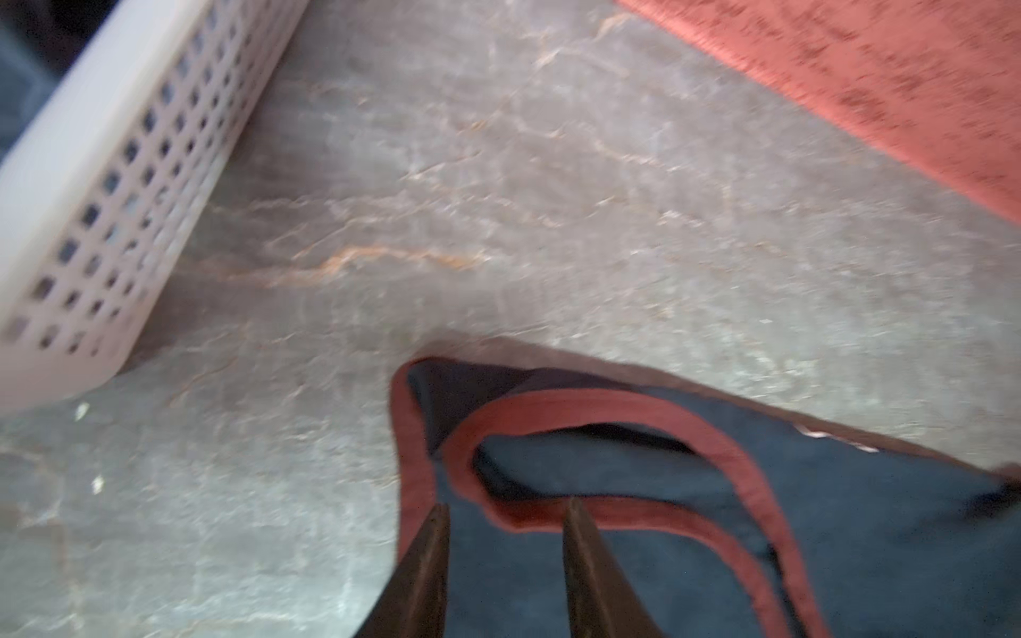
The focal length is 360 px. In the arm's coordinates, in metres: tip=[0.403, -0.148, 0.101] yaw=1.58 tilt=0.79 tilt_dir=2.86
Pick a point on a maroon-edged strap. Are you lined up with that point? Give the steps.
Maroon-edged strap: at (540, 410)
Going straight down, the gripper lands at: (460, 476)
Offset right in the picture ≈ 0.038 m
Offset up in the picture ≈ 0.029 m
Picture right, in the arm's axes = (cos(yaw), sin(yaw)) = (cos(1.58), sin(1.58)) = (-0.009, 1.000)
Picture up, in the arm's axes = (-sin(yaw), cos(yaw)) = (-1.000, -0.009)
Move = offset right · picture right + offset up · picture up = 0.038 · (-0.009, 1.000) + 0.029 · (-1.000, -0.009) = (-0.029, 0.038) m
New position = tip + move = (0.403, -0.148) + (-0.029, 0.038) = (0.374, -0.110) m
Distance to move = √((-0.029)² + 0.038²) = 0.048 m
Lined up (within 0.02 m)? 0.048 ≥ 0.02, so no
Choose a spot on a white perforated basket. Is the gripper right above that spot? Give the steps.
White perforated basket: at (111, 169)
Going straight down, the gripper lands at: (460, 476)
Offset right in the picture ≈ -0.113 m
Offset up in the picture ≈ 0.088 m
Picture right, in the arm's axes = (cos(yaw), sin(yaw)) = (cos(1.58), sin(1.58)) = (-0.009, 1.000)
Picture up, in the arm's axes = (-sin(yaw), cos(yaw)) = (-1.000, -0.009)
Move = offset right · picture right + offset up · picture up = -0.113 · (-0.009, 1.000) + 0.088 · (-1.000, -0.009) = (-0.087, -0.114) m
New position = tip + move = (0.403, -0.148) + (-0.087, -0.114) = (0.316, -0.262) m
Distance to move = √((-0.087)² + (-0.114)²) = 0.143 m
Lined up (within 0.02 m)? 0.143 ≥ 0.02, so no
